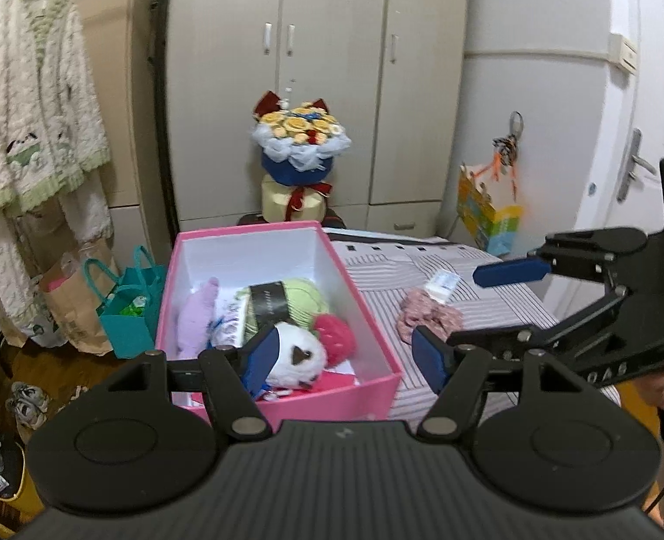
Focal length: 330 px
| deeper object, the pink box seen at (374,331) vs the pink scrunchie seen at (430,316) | the pink scrunchie |
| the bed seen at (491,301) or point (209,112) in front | the bed seen at (491,301) |
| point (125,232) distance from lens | 1.107 m |
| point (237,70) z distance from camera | 0.834 m |
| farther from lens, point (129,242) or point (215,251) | point (129,242) |
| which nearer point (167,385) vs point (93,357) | point (167,385) |
